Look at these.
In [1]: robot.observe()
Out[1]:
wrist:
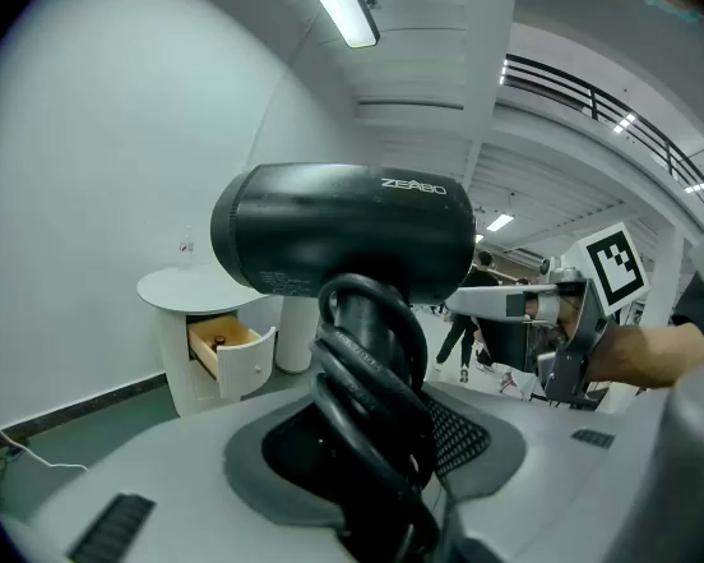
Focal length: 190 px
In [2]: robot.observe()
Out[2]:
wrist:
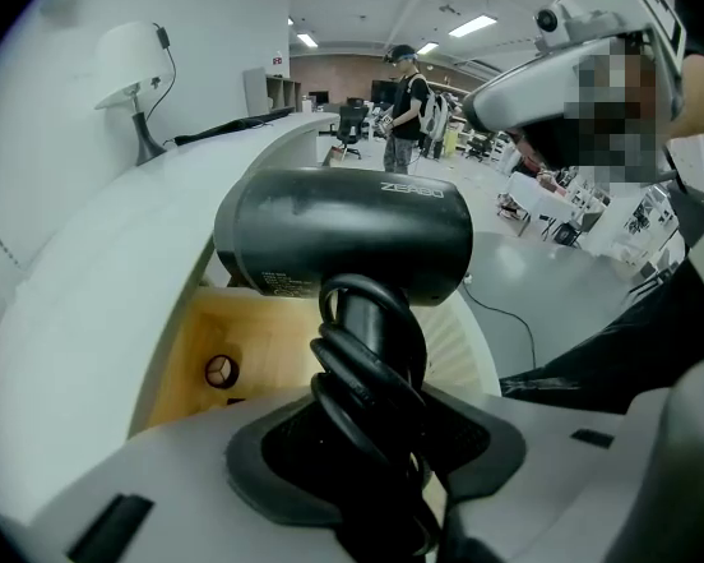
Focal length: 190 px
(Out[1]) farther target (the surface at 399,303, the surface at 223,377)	the surface at 223,377
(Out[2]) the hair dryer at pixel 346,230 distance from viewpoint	94 mm
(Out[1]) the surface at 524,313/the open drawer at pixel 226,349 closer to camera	the surface at 524,313
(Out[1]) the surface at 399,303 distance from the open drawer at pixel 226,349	627 mm
